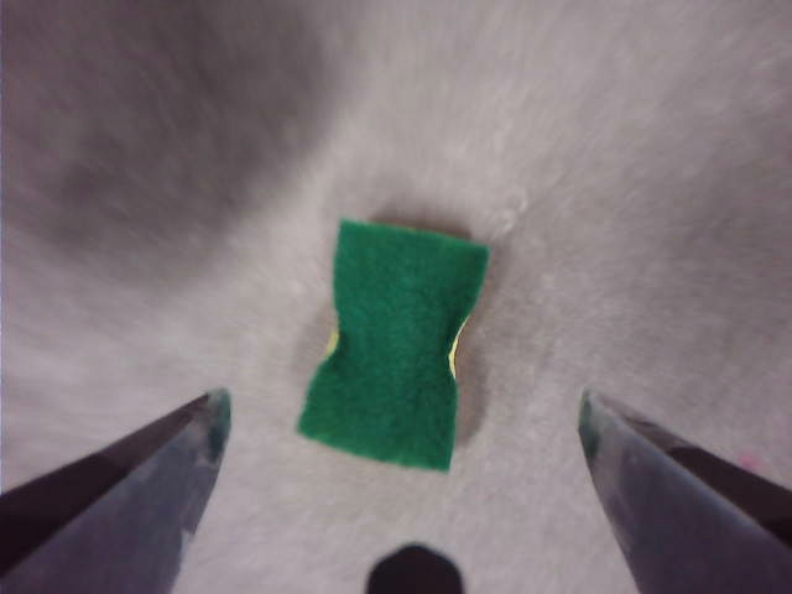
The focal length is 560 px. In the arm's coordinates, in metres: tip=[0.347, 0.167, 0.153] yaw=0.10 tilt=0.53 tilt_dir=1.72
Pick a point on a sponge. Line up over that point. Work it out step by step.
Sponge: pixel (380, 402)
Spot straight below the gripper: (410, 395)
Offset right in the image ≈ -0.013 m
Offset up in the image ≈ -0.003 m
Image right, in the arm's axes = (cos(yaw), sin(yaw)) = (cos(0.10), sin(0.10)) = (0.995, 0.100)
Image up, in the arm's axes = (-sin(yaw), cos(yaw)) = (-0.100, 0.995)
Move = offset right * image right + offset up * image up = -0.013 * (0.995, 0.100) + (-0.003) * (-0.100, 0.995) = (-0.013, -0.004) m
Target = tip + move = (0.347, 0.167) + (-0.013, -0.004) = (0.334, 0.163) m
Length of the move = sqrt((-0.013)^2 + (-0.004)^2) = 0.014 m
Already lined up (within 0.02 m)? 0.014 < 0.02, so yes
